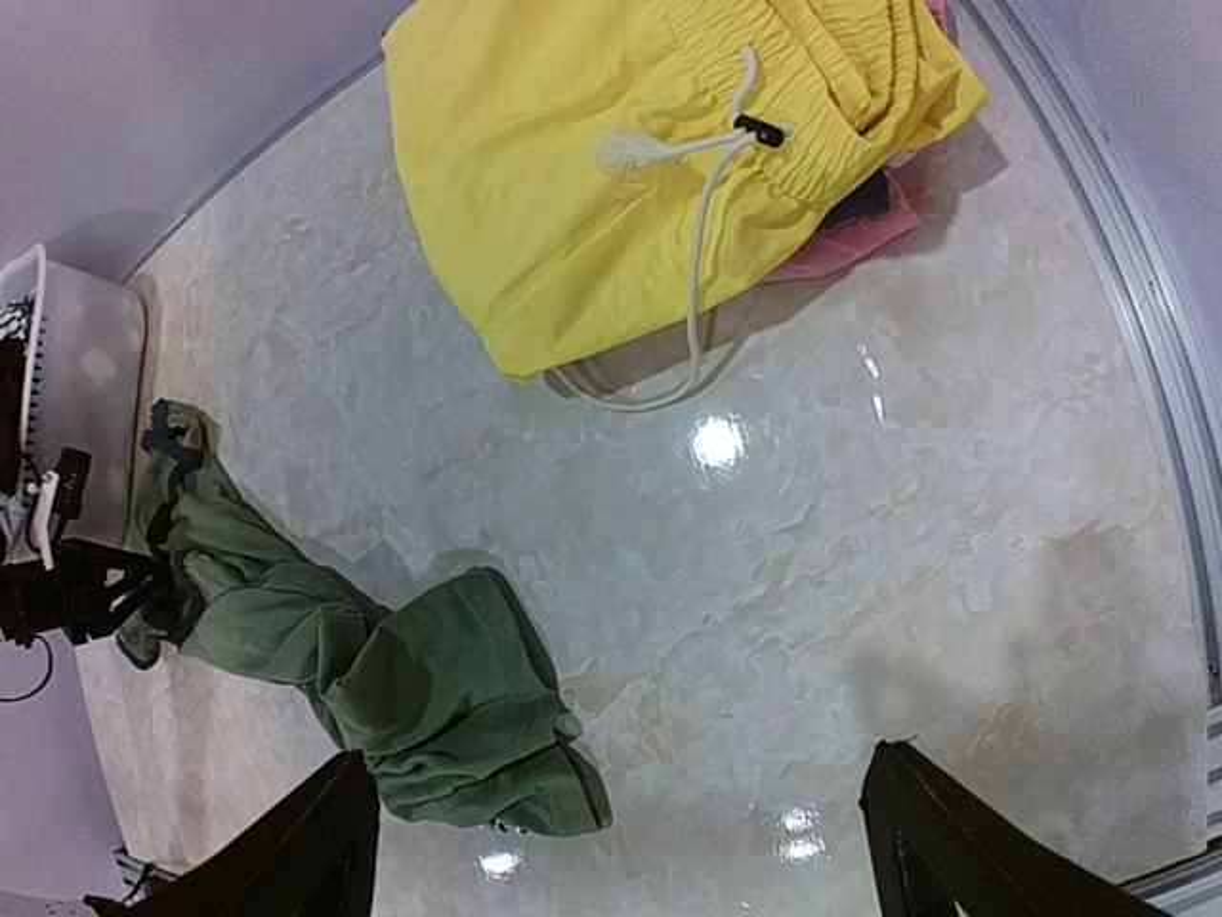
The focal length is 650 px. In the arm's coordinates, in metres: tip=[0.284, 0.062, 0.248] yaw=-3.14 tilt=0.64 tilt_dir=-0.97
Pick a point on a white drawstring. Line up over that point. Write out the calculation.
White drawstring: at (625, 151)
Spot straight below the gripper: (804, 593)
Gap right in the image ≈ -0.052 m
Gap up in the image ≈ 0.195 m
Image right, in the arm's axes = (cos(yaw), sin(yaw)) = (cos(-3.14), sin(-3.14)) = (-1.000, -0.002)
Image up, in the arm's axes = (-sin(yaw), cos(yaw)) = (0.002, -1.000)
Move = gap right × image right + gap up × image up = -0.052 × (-1.000, -0.002) + 0.195 × (0.002, -1.000) = (0.052, -0.195) m
Goal = tip + move = (0.284, 0.062) + (0.052, -0.195) = (0.336, -0.133) m
Distance to move = √(0.052² + (-0.195)²) = 0.202 m
Lined up before the move (within 0.02 m)? 0.202 ≥ 0.02, so no
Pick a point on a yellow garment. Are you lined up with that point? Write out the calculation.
Yellow garment: at (562, 256)
Spot straight below the gripper: (804, 593)
Gap right in the image ≈ -0.093 m
Gap up in the image ≈ 0.161 m
Image right, in the arm's axes = (cos(yaw), sin(yaw)) = (cos(-3.14), sin(-3.14)) = (-1.000, -0.002)
Image up, in the arm's axes = (-sin(yaw), cos(yaw)) = (0.002, -1.000)
Move = gap right × image right + gap up × image up = -0.093 × (-1.000, -0.002) + 0.161 × (0.002, -1.000) = (0.093, -0.161) m
Goal = tip + move = (0.284, 0.062) + (0.093, -0.161) = (0.377, -0.099) m
Distance to move = √(0.093² + (-0.161)²) = 0.186 m
Lined up (within 0.02 m)? 0.186 ≥ 0.02, so no
